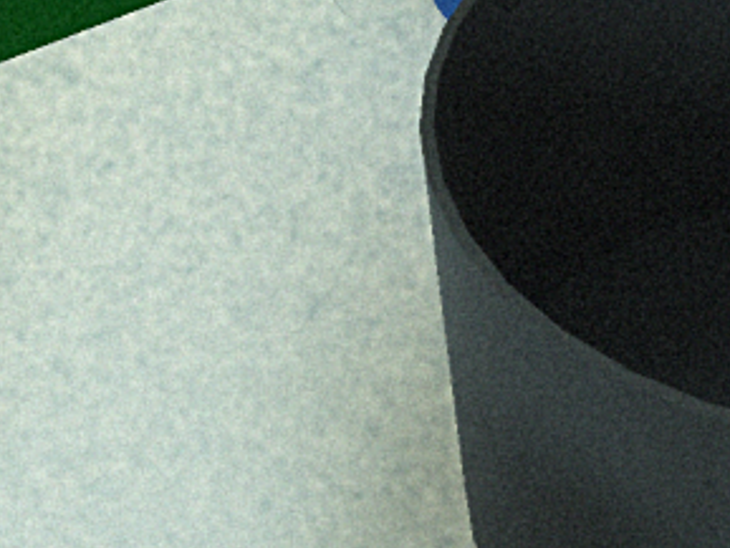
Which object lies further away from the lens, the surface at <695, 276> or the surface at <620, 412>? The surface at <695, 276>.
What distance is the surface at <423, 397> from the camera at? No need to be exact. 55 centimetres.
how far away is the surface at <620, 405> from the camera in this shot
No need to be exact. 40 centimetres.
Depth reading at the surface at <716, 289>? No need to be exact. 56 centimetres.
